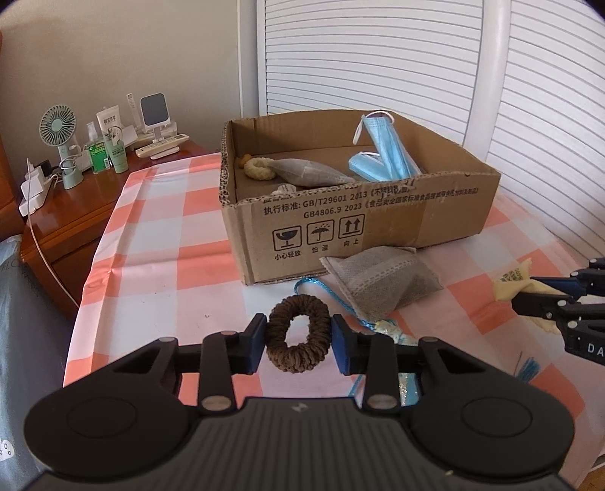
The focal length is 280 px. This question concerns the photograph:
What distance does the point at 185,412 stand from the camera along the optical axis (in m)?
0.053

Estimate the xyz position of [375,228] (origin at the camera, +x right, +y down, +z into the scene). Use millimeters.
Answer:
(60, -20, 214)

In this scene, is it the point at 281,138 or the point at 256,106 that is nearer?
the point at 281,138

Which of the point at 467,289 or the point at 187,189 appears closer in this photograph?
the point at 467,289

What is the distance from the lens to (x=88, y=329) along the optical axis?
0.179 meters

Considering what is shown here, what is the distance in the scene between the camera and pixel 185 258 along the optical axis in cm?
24.5

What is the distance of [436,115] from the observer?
479mm

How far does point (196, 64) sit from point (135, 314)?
0.875 m

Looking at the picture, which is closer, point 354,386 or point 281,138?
point 354,386

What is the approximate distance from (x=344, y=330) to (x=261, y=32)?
100.8 cm

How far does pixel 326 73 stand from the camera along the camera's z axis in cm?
64.8

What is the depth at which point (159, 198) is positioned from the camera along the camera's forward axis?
327 millimetres

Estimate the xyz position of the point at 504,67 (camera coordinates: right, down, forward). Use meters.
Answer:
(0.338, -0.307, 0.291)

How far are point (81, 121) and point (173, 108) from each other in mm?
314

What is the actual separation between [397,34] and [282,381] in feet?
2.139

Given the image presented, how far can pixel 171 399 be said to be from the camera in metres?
0.057

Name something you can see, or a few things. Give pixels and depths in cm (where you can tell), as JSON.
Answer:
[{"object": "wooden nightstand", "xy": [75, 204], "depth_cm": 44.3}, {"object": "brown hair scrunchie", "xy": [299, 302], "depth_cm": 15.2}, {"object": "grey sachet", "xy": [309, 173], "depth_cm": 27.2}, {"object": "open cardboard box", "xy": [378, 226], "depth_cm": 21.3}, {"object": "small fan", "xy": [58, 128]}, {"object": "beige rope ring", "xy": [259, 167]}]

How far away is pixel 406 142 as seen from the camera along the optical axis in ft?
1.196
